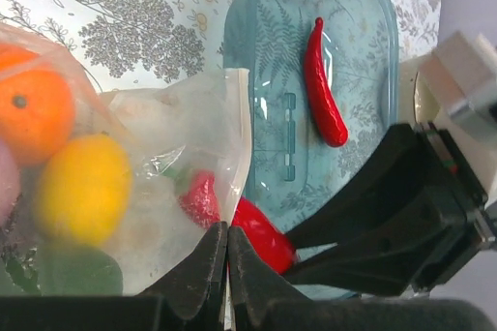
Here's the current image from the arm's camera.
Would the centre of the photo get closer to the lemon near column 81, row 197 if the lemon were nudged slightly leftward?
no

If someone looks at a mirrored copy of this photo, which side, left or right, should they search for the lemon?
right

